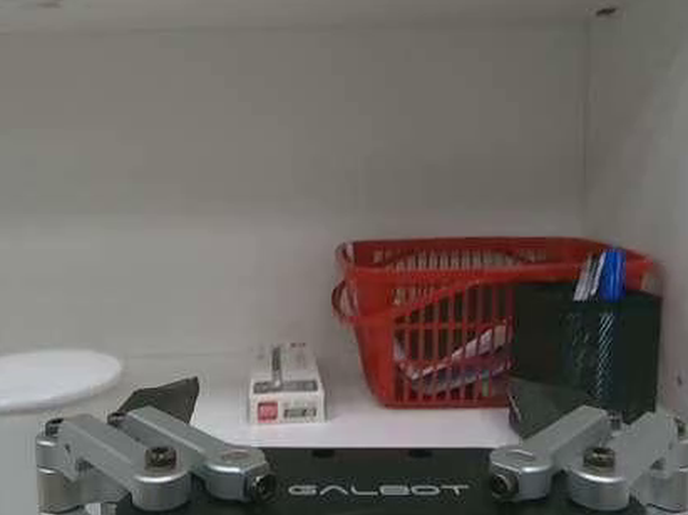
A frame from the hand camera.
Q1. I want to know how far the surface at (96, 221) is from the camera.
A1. 0.644 metres

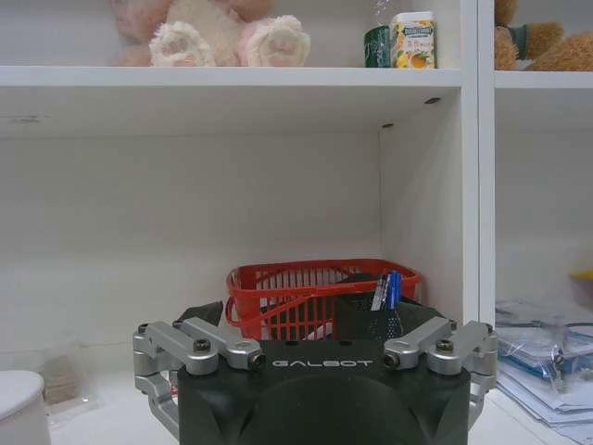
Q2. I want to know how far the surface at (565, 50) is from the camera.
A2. 0.438 metres

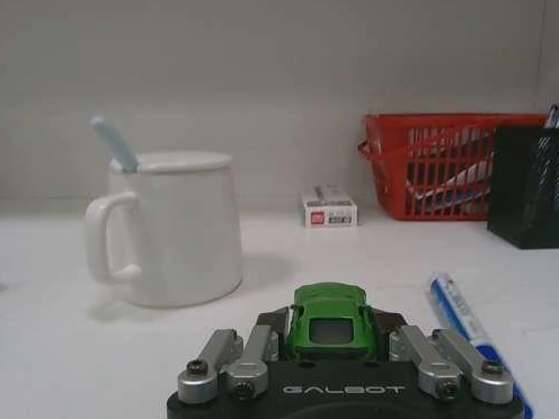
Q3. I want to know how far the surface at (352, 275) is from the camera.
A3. 0.343 metres

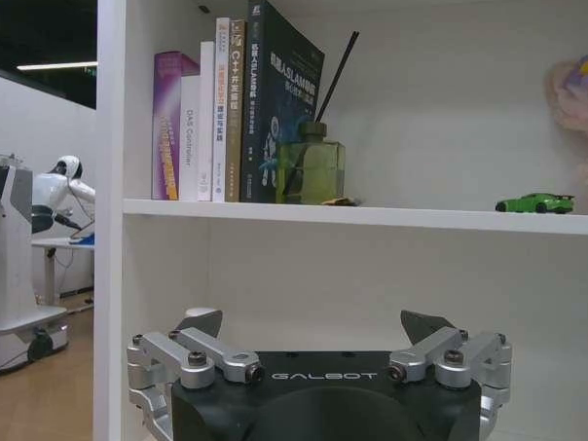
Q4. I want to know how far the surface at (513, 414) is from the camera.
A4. 0.588 metres

